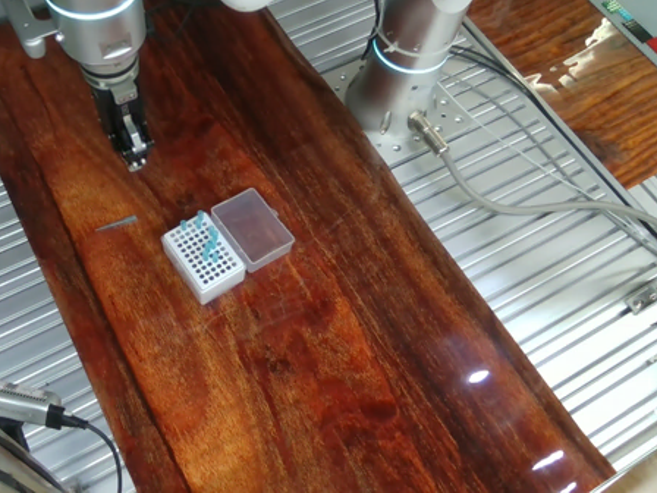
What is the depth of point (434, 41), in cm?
102.0
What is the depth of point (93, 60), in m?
0.74
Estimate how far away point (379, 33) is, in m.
1.08
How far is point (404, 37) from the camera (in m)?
1.03
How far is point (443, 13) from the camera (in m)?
0.97
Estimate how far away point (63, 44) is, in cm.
74.2
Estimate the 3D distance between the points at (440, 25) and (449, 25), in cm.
1.7
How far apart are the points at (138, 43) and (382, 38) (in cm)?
47.7
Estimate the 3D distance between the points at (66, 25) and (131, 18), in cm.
6.7
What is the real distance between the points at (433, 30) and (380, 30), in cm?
9.7
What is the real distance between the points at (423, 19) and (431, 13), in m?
0.02
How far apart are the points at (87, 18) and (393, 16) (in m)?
0.52
